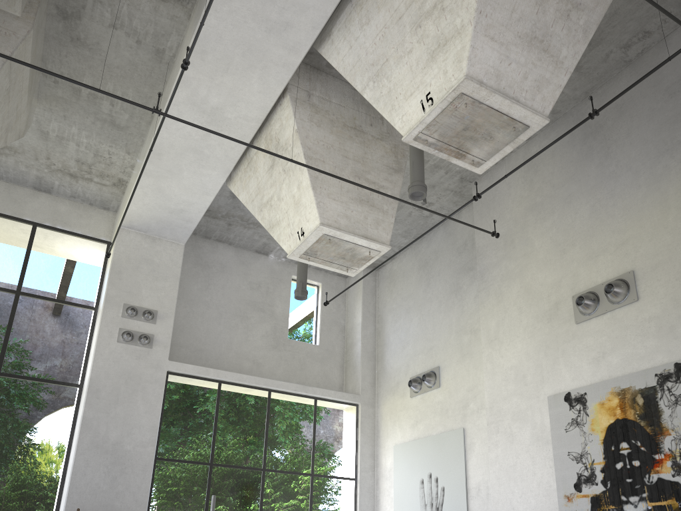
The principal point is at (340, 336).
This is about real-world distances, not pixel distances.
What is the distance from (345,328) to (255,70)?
8.00m

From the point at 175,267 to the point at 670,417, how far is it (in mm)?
9641

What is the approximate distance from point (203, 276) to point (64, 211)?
3.21m

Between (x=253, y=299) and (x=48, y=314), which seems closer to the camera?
(x=253, y=299)

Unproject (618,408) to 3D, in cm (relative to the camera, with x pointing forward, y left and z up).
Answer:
(781, -371, -95)

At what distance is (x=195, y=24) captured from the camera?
771 cm

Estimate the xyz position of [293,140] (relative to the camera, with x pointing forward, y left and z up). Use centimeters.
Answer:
(864, 69, 290)

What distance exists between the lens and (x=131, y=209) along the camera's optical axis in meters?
11.6

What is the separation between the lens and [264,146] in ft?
31.0

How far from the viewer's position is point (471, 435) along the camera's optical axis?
1091 cm

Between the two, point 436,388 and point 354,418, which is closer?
point 436,388

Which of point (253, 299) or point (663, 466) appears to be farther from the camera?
point (253, 299)

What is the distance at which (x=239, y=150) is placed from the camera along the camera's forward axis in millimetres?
9824

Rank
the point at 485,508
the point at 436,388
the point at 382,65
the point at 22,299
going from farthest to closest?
1. the point at 22,299
2. the point at 436,388
3. the point at 485,508
4. the point at 382,65

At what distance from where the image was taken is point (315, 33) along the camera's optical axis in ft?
25.0

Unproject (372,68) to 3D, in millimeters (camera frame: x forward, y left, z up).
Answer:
(7072, -382, 3242)

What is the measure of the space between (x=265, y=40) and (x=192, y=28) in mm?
1064

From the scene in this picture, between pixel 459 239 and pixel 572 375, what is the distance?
4.78m

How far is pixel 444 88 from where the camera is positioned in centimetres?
610

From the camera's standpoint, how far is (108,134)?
35.0 feet

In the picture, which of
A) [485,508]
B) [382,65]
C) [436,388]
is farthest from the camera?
[436,388]

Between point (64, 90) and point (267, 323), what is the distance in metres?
6.49

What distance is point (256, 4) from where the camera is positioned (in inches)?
285
